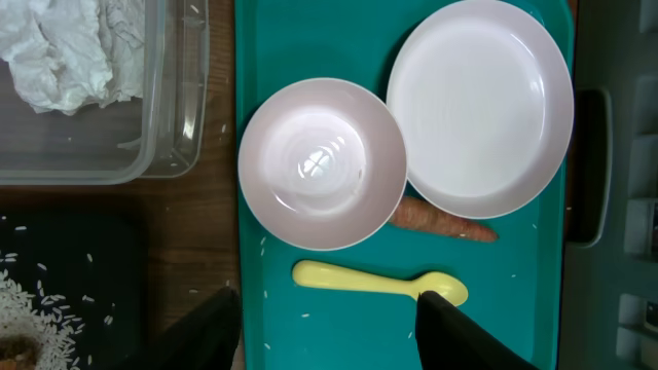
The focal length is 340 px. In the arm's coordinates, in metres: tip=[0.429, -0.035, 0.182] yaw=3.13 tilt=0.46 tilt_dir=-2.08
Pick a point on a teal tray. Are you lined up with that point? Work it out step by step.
Teal tray: at (304, 39)
Going straight down, the gripper lands at: (280, 220)
Offset right in the image ≈ 0.021 m
Offset up in the image ≈ 0.141 m
Image right, in the arm's axes = (cos(yaw), sin(yaw)) = (cos(3.13), sin(3.13)) = (-1.000, 0.012)
Image up, in the arm's axes = (-sin(yaw), cos(yaw)) = (-0.012, -1.000)
Move = offset right * image right + offset up * image up = 0.021 * (-1.000, 0.012) + 0.141 * (-0.012, -1.000) = (-0.023, -0.141) m
Target = tip + move = (0.429, -0.035) + (-0.023, -0.141) = (0.406, -0.176) m
Length of the move = sqrt((-0.023)^2 + (-0.141)^2) = 0.143 m
Lined up (within 0.02 m)? 0.143 >= 0.02, so no
